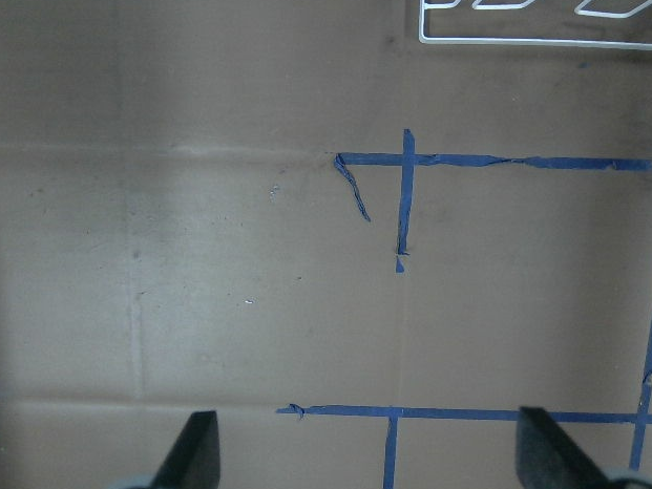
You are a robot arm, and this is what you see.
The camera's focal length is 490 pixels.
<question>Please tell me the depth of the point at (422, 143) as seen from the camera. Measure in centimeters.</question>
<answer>About 42.7 centimeters.</answer>
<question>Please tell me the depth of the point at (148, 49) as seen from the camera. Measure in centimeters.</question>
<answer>About 41.8 centimeters.</answer>
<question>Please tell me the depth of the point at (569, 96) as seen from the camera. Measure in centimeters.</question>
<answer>About 41.7 centimeters.</answer>
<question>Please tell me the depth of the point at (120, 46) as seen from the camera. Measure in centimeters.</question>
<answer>About 41.8 centimeters.</answer>
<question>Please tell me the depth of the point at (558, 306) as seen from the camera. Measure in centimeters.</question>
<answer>About 45.1 centimeters.</answer>
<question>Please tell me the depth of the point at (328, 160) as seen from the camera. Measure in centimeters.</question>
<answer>About 43.2 centimeters.</answer>
